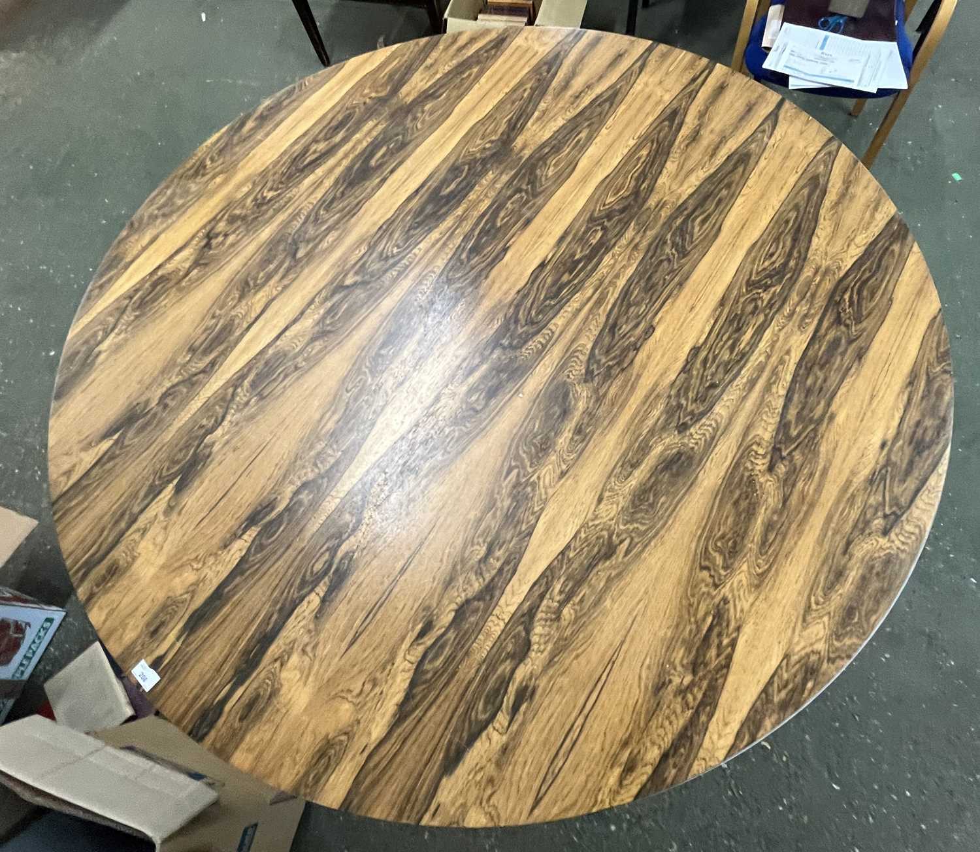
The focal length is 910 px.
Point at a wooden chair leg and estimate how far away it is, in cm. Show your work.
Location: (885, 127)
Edges: (865, 164), (907, 89)
Span in the image = √((907 − 865)² + (164 − 89)²) = 86 px
Real span ≈ 17.5 cm
Depth = focal length × real span / span in the image = 910 × 17.5 / 86 = 185.2 cm
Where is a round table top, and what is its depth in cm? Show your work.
Location: (503, 426)
Edges: (64, 536), (942, 323)
Span in the image = √((942 − 64)² + (536 − 323)²) = 903 px
Real span ≈ 129.4 cm
Depth = focal length × real span / span in the image = 910 × 129.4 / 903 = 130.4 cm
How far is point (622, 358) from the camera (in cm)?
133.5
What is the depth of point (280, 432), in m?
1.328
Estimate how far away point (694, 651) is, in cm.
116.3
